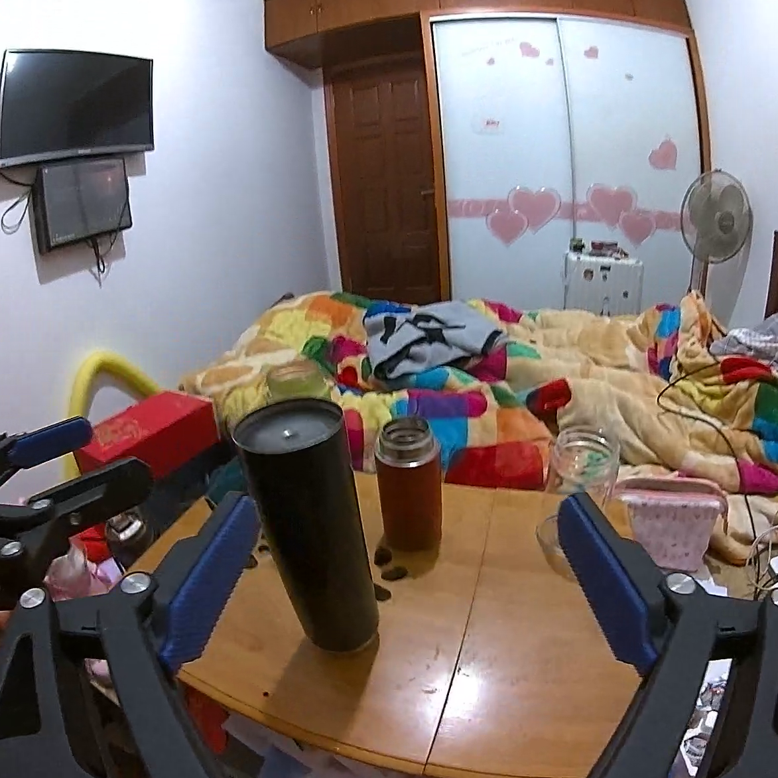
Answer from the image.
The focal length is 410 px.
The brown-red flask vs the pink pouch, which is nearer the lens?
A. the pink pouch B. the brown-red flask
B. the brown-red flask
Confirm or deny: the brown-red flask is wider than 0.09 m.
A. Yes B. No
B. No
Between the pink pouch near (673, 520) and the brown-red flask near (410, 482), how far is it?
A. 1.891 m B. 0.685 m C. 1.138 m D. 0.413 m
D. 0.413 m
